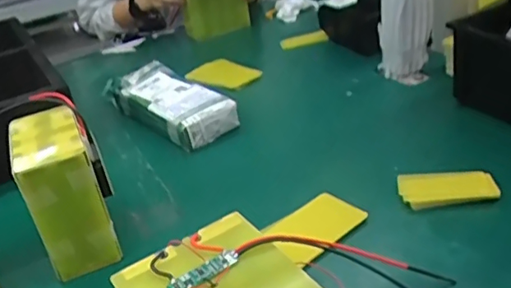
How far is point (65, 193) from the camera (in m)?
0.575
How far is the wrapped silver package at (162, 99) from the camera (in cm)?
91.4
